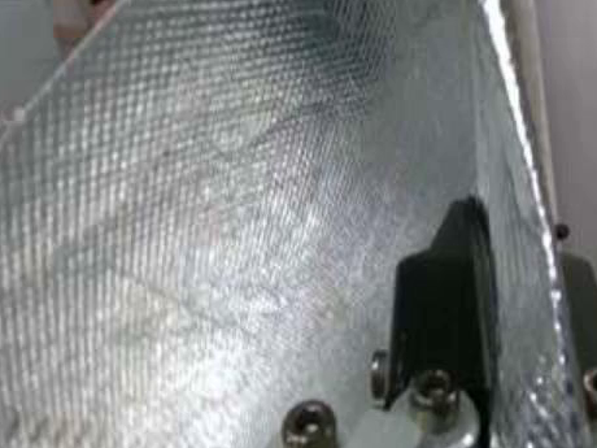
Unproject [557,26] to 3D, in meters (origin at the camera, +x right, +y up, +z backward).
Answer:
(0.544, 0.313, -1.247)

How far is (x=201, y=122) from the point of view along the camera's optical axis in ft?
0.580

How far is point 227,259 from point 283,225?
0.056 feet

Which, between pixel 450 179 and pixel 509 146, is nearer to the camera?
pixel 509 146

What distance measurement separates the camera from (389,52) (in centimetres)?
16.6

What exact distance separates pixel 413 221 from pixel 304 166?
3.3 centimetres

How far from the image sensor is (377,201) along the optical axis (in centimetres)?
17.9

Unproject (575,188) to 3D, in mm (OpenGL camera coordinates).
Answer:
(630, 59, -1344)

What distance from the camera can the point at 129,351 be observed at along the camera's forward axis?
18.4cm

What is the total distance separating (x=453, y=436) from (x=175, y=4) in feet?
0.372

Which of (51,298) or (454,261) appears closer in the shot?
(454,261)

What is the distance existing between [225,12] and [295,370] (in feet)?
0.255

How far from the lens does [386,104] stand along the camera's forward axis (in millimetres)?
171

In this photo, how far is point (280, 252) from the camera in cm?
18.6

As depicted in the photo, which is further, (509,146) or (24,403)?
(24,403)

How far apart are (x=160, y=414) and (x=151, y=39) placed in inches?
3.02

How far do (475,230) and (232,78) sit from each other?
77 mm

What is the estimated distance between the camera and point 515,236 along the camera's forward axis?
0.108 meters

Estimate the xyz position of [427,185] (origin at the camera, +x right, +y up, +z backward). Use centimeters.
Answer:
(3.6, 0.8, -16.9)

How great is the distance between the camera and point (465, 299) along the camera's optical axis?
0.362ft

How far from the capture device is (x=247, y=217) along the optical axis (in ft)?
0.604
